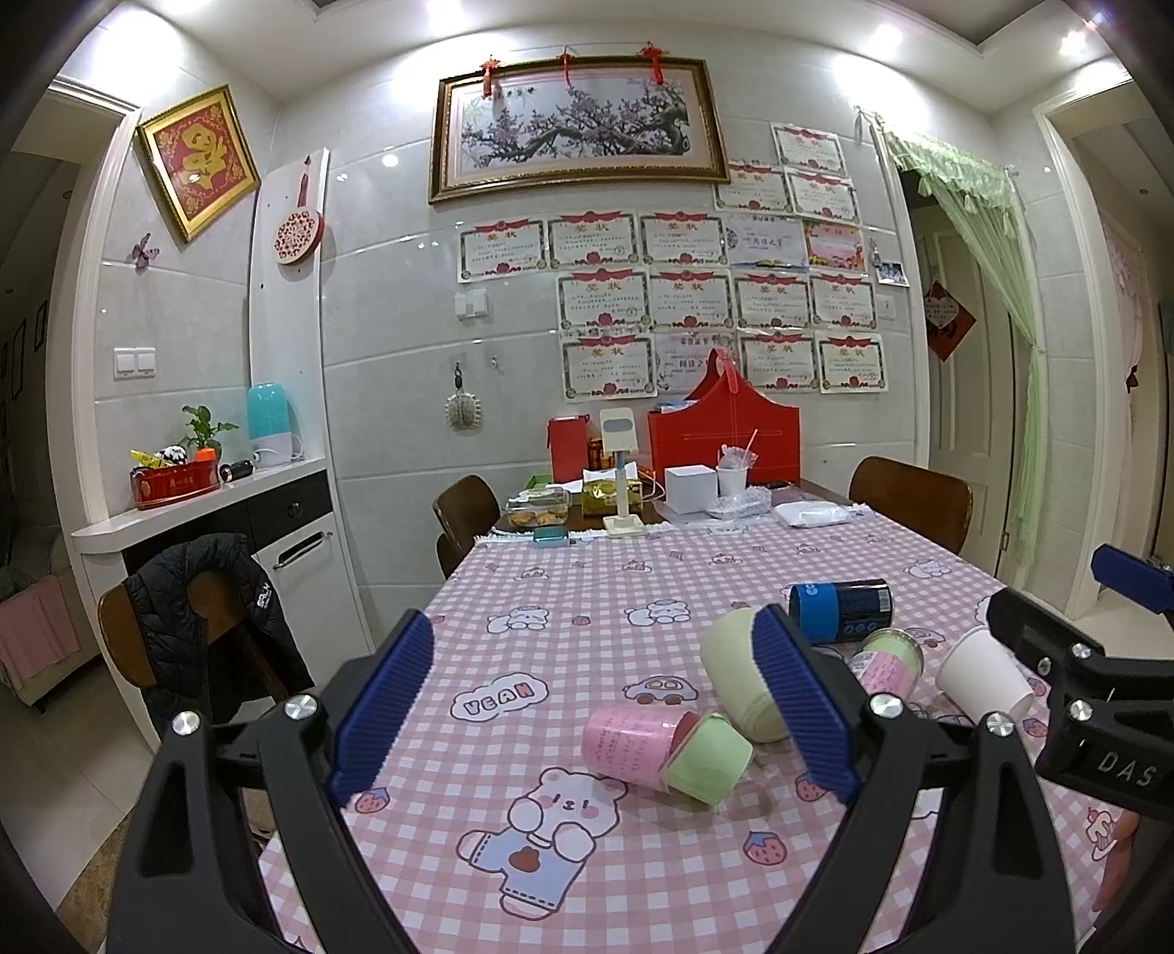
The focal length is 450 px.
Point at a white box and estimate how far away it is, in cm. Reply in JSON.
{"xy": [690, 488], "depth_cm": 97.9}
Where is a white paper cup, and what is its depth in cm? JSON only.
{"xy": [731, 478], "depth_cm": 98.9}
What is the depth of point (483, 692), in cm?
41.0
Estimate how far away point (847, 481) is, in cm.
139.3
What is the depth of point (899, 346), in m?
1.287
